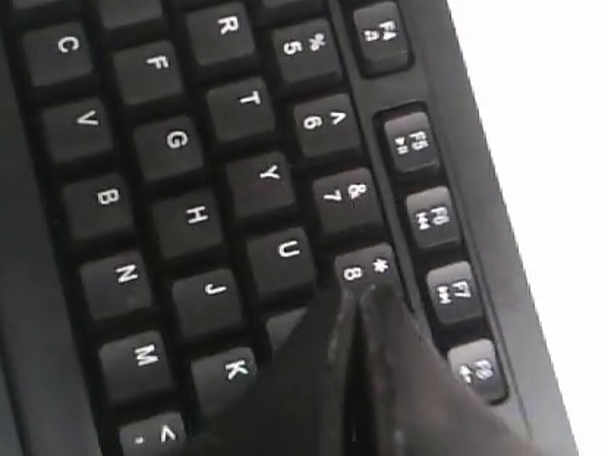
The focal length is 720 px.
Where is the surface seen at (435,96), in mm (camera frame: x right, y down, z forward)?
(33, -33, 176)

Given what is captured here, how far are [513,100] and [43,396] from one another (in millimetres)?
140

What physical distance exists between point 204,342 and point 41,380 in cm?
3.7

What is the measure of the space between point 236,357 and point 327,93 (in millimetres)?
67

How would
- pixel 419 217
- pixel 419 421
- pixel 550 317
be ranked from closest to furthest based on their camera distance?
pixel 419 421, pixel 419 217, pixel 550 317

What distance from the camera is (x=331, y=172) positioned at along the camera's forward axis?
6.90 inches

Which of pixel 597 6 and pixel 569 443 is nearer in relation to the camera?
pixel 569 443

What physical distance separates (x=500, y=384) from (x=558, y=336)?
3.1 centimetres

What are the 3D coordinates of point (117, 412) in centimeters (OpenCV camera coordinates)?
(-4.2, 4.2, 17.3)

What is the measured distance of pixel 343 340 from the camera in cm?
9.7

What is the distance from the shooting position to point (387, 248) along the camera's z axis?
17.3cm

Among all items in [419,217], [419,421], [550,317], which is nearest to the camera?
[419,421]

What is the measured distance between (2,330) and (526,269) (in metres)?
0.124

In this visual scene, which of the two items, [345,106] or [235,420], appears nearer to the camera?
[235,420]

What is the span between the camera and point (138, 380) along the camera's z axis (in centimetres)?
17.2

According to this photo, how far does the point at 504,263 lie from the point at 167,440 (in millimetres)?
89

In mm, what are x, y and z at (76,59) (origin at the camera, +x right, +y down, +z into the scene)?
(-54, -40, 174)

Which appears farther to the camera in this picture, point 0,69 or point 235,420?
point 0,69

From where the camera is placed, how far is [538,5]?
19.6cm

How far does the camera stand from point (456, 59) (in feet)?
0.579

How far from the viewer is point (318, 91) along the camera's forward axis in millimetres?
177

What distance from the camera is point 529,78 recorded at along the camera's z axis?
0.196 m

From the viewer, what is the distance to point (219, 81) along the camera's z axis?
0.579 ft
